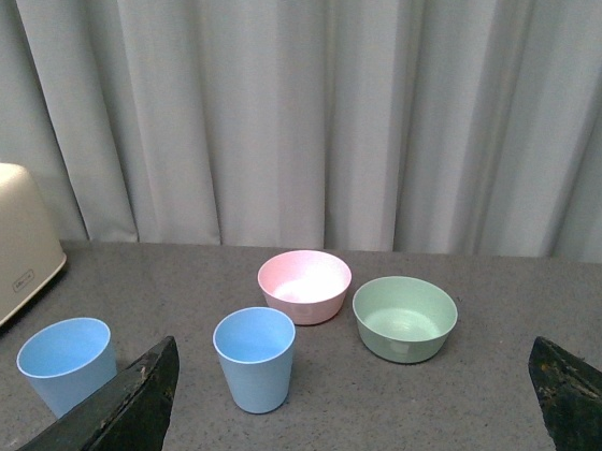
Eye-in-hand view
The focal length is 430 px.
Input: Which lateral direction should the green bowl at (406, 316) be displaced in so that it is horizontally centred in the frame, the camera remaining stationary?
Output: left
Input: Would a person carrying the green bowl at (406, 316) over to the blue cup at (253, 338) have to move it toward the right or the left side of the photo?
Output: left
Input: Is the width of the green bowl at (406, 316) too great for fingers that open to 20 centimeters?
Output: nope
